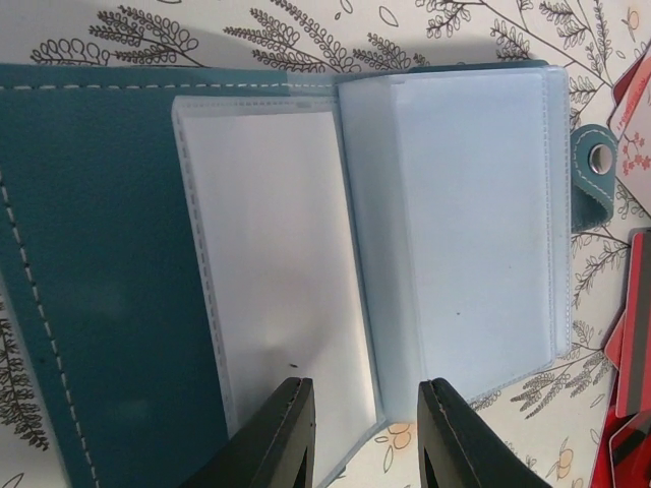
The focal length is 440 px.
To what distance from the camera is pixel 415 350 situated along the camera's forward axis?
122 millimetres

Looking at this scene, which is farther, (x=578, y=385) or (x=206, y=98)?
(x=578, y=385)

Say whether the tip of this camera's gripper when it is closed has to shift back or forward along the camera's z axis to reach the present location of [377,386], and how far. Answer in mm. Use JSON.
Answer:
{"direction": "forward", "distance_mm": 35}

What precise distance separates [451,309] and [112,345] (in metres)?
0.09

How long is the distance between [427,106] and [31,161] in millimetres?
89

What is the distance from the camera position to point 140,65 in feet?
0.32

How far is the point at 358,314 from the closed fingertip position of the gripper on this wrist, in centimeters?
3.1

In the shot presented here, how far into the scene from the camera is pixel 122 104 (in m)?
0.09

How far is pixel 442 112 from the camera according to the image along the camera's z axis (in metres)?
0.11

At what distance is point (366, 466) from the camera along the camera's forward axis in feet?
0.45

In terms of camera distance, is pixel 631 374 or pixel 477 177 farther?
pixel 631 374

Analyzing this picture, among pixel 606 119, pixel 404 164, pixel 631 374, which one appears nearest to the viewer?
pixel 404 164

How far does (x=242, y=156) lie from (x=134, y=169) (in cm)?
2.3

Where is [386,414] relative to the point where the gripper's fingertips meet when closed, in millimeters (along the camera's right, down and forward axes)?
(9, 17, 37)

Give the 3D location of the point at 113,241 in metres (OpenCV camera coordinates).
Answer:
(-0.045, -0.001, 0.096)

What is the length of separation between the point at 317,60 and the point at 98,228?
65 millimetres

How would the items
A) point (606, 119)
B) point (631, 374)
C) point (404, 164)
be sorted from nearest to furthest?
point (404, 164) < point (606, 119) < point (631, 374)

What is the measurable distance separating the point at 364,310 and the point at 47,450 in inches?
3.10

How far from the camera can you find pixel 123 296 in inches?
3.89

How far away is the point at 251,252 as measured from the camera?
102 millimetres

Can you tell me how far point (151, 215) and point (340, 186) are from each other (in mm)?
46

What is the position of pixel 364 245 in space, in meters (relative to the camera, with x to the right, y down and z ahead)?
(0.011, 0.000, 0.120)

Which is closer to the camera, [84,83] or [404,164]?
[84,83]

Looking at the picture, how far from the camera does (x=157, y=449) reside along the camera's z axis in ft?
0.35

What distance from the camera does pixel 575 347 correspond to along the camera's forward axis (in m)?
0.18

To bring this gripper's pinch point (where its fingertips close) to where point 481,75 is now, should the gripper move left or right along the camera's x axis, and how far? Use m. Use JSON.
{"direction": "right", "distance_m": 0.033}

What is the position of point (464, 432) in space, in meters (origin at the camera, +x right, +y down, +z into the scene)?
(0.022, 0.029, 0.066)
